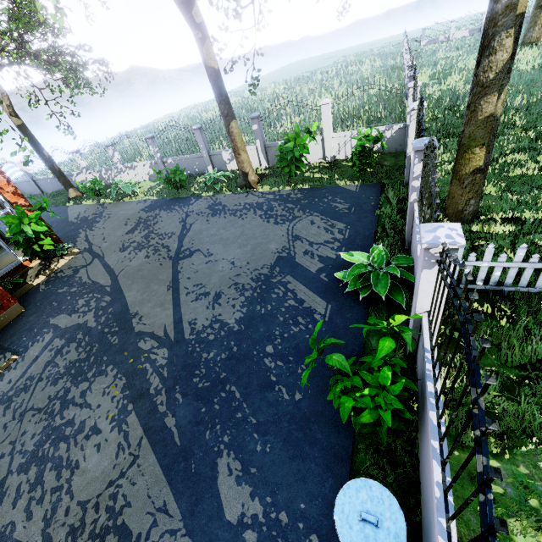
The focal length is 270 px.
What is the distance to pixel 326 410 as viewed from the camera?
4.41m

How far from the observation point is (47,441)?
201 inches

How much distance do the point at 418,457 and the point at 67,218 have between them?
1879 centimetres

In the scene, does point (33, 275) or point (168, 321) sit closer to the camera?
point (168, 321)

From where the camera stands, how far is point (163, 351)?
6.16 m

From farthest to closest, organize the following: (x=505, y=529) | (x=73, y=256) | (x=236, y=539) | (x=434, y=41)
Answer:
1. (x=434, y=41)
2. (x=73, y=256)
3. (x=236, y=539)
4. (x=505, y=529)

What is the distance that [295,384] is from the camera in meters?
4.86

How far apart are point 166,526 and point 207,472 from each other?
762mm

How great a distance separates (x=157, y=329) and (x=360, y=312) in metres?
4.88

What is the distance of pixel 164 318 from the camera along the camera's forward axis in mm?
7000

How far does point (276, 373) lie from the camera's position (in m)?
5.12

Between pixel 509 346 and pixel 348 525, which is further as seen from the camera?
pixel 509 346

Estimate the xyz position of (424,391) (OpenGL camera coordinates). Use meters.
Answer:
(1.98, -1.56, -3.50)

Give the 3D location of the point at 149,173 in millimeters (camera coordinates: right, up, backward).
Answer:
(-7567, 6091, -16875)

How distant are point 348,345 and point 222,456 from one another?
9.37ft

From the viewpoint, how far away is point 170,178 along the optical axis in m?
13.3

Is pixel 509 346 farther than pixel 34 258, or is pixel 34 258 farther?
pixel 34 258

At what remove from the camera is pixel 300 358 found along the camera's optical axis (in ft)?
17.2

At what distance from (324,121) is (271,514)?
42.0 feet

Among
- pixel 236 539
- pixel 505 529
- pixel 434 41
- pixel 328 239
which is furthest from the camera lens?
pixel 434 41

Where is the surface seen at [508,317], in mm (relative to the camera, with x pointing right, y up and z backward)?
(4369, -849, -4984)

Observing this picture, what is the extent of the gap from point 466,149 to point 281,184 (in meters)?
7.53

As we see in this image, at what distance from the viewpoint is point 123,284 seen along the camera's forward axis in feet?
28.5
